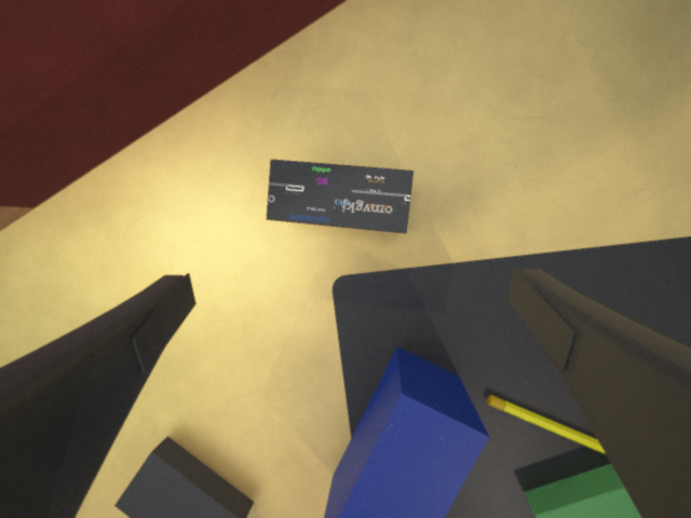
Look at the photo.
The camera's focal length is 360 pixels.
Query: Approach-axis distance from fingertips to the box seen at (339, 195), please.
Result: 0.135 m
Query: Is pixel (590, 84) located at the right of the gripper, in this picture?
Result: yes
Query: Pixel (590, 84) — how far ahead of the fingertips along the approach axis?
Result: 0.196 m
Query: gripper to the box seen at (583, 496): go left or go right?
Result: right
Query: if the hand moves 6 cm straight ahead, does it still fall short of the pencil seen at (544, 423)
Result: yes
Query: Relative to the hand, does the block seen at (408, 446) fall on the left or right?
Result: right
